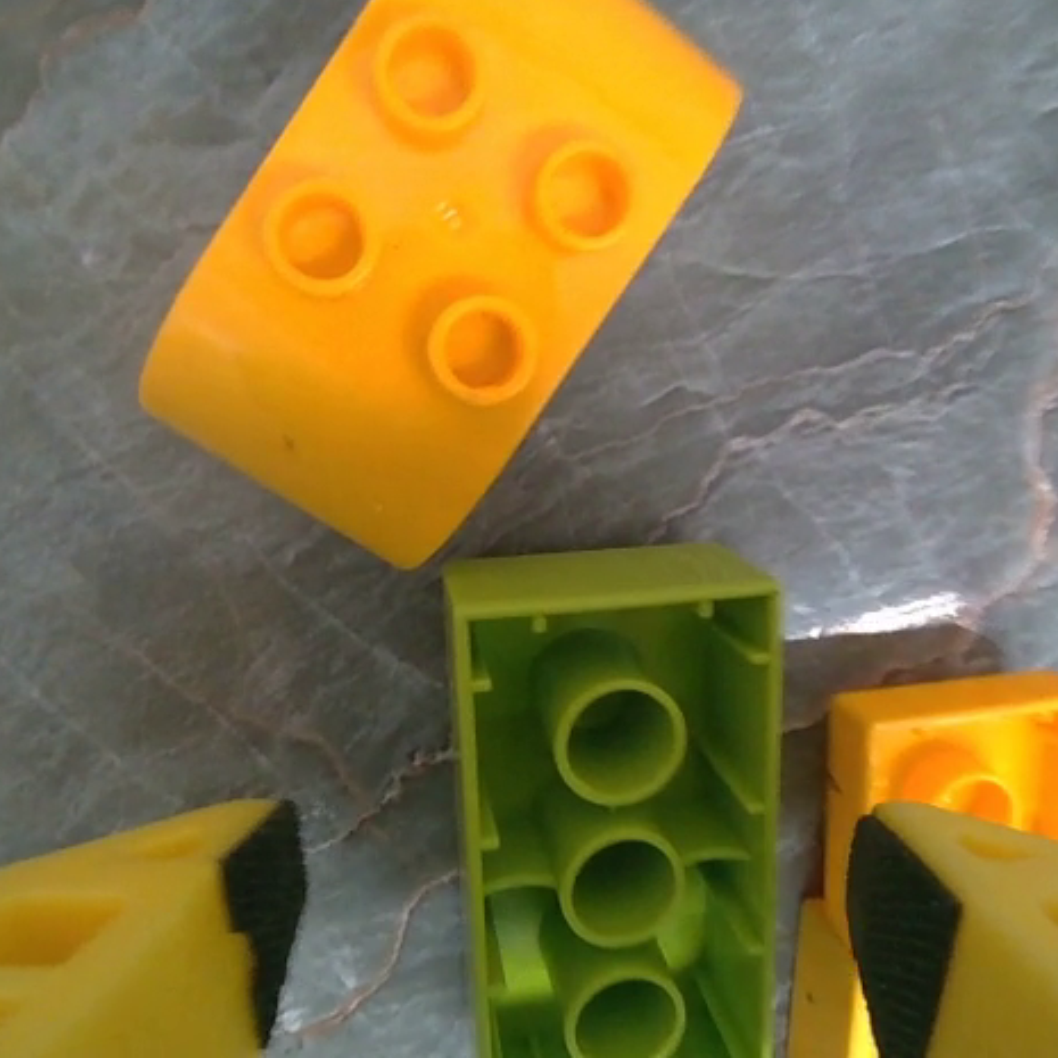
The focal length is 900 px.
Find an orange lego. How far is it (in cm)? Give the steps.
Position in the image: (508, 130)
Edge pixels: (284, 130), (591, 334)
Size in pixels = sqrt((591 - 284)^2 + (334 - 130)^2) = 369 px
True size: about 3.1 cm
Depth = focal length * true size / size in pixels = 900 * 3.1 / 369 = 7.6 cm
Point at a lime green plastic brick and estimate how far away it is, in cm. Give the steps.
Position in the image: (617, 672)
Edge pixels: (463, 800), (777, 800)
Size in pixels = 777 - 463 = 314 px
True size: about 3.1 cm
Depth = focal length * true size / size in pixels = 900 * 3.1 / 314 = 8.9 cm
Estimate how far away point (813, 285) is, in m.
0.10
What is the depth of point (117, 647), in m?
0.10
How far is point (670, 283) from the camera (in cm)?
10.2
